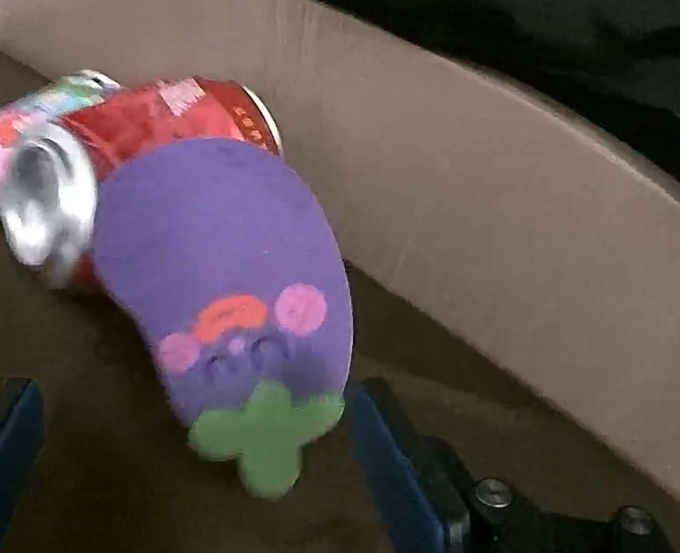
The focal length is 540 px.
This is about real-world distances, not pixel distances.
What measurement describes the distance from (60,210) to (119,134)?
39 millimetres

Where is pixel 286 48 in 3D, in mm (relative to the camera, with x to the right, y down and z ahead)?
(-18, -92, 203)

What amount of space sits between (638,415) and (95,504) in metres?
0.206

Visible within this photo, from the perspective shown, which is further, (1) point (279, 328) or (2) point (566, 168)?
(2) point (566, 168)

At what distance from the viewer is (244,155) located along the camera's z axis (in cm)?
16.0

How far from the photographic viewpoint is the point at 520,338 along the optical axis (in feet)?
0.701

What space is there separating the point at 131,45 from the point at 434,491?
0.257 meters

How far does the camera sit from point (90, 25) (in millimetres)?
255

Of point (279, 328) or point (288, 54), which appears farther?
point (288, 54)

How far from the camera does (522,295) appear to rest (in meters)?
0.204

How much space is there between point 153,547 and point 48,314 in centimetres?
9.4

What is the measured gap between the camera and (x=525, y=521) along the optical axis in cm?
7.4

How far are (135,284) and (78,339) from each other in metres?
0.046

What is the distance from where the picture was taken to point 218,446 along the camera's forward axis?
0.133 metres

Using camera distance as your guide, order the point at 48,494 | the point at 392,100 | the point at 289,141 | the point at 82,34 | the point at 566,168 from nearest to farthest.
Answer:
the point at 48,494 → the point at 566,168 → the point at 392,100 → the point at 289,141 → the point at 82,34

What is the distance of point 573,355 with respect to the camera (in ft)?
0.665

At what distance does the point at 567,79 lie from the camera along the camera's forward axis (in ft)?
0.505

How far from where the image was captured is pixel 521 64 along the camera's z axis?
160 mm

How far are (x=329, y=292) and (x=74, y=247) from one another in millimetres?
85

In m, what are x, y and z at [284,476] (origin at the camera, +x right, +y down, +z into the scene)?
(-0.012, 0.052, 0.133)

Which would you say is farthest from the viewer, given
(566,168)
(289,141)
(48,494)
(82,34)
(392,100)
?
(82,34)

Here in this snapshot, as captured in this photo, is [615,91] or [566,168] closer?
[615,91]

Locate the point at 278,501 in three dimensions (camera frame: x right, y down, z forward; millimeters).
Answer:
(-16, 69, 154)
